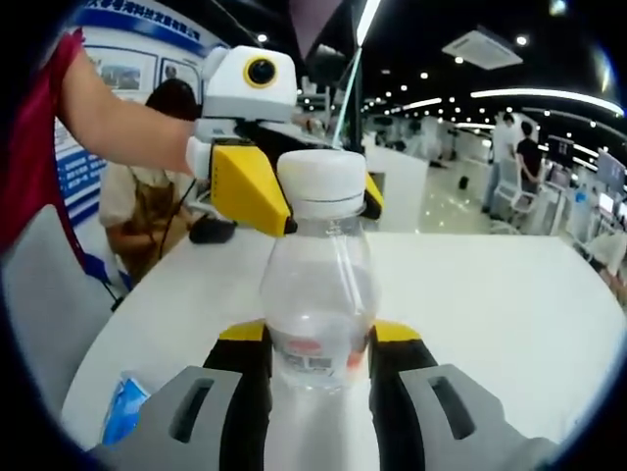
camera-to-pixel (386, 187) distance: 1.77 m
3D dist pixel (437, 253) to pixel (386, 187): 1.56 m
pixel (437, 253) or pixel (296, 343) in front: pixel (296, 343)
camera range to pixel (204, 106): 0.12 m
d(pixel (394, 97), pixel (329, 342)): 5.49 m
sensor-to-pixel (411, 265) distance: 0.30 m
